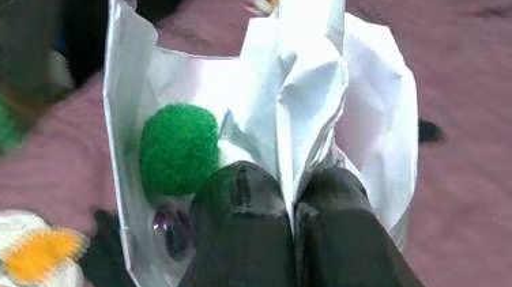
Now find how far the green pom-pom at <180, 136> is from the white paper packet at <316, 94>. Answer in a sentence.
It comes to 3.1 centimetres.

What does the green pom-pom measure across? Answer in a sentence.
I'd say 1.5 centimetres.

